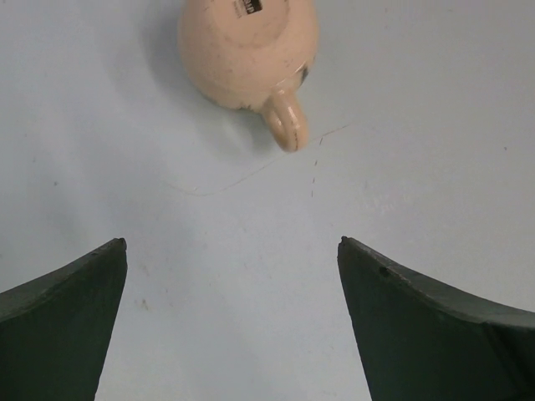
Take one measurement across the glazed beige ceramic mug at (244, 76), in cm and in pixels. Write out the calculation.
True size ~ 8.2 cm
Edges: (188, 76), (305, 76)
Size in pixels = 305 - 188 = 117 px
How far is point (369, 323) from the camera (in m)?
0.117
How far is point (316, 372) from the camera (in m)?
0.309
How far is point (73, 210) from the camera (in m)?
0.307
